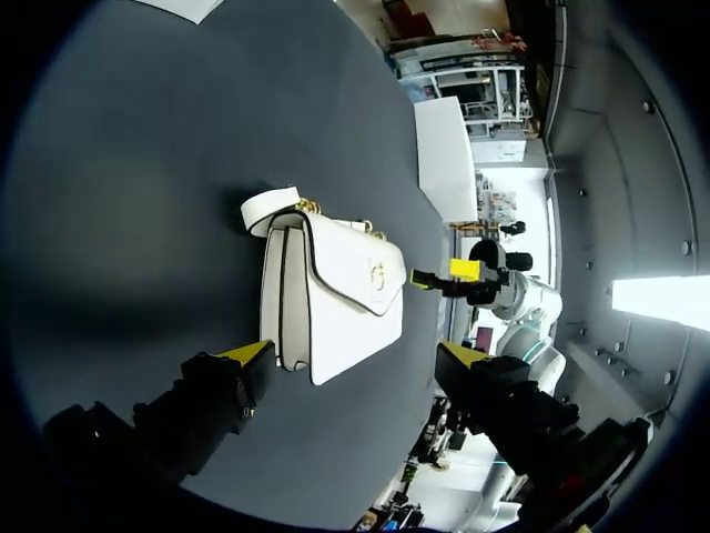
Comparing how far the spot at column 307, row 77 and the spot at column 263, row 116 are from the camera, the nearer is the spot at column 263, row 116.
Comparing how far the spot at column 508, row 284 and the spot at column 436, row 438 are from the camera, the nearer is the spot at column 508, row 284.
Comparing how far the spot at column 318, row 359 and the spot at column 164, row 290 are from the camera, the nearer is the spot at column 164, row 290.
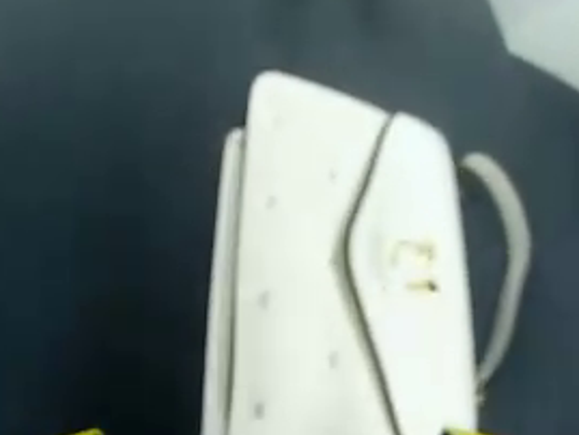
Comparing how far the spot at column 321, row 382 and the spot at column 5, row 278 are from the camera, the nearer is the spot at column 321, row 382.
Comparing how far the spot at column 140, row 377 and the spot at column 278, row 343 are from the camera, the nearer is the spot at column 278, row 343.
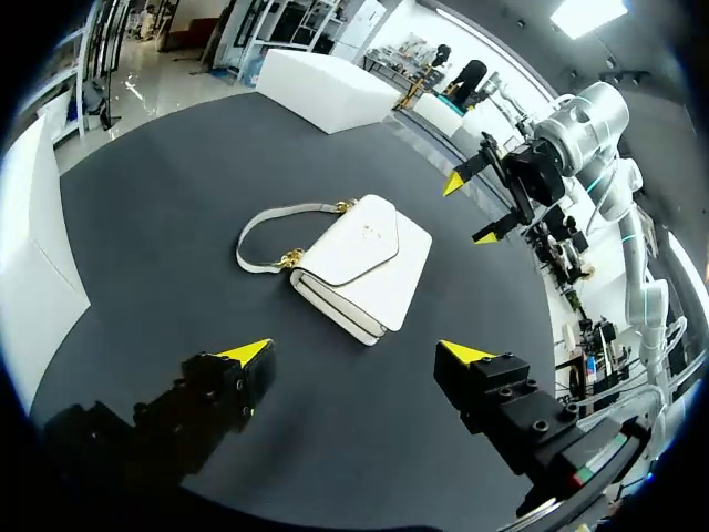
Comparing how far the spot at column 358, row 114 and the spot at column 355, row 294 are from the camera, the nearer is the spot at column 355, row 294.
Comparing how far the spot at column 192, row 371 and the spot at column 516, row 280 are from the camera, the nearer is the spot at column 192, row 371.
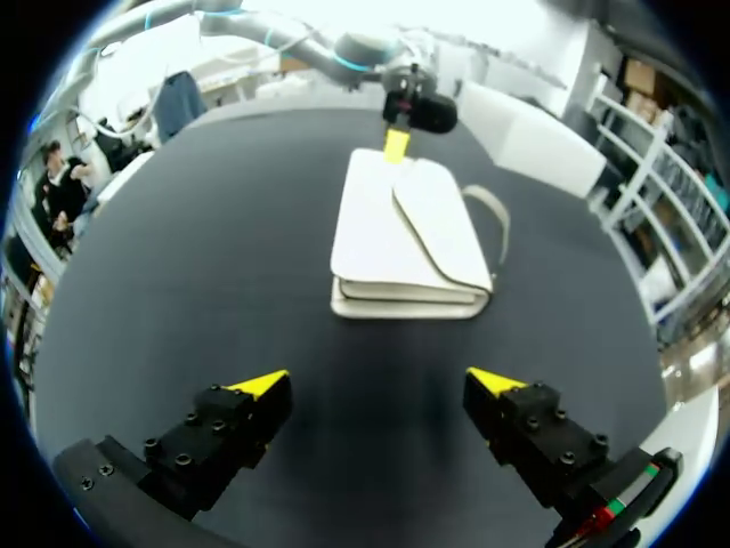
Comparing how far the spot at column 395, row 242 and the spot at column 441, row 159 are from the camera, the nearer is the spot at column 395, row 242.
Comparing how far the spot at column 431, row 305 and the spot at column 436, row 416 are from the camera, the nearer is the spot at column 436, row 416.
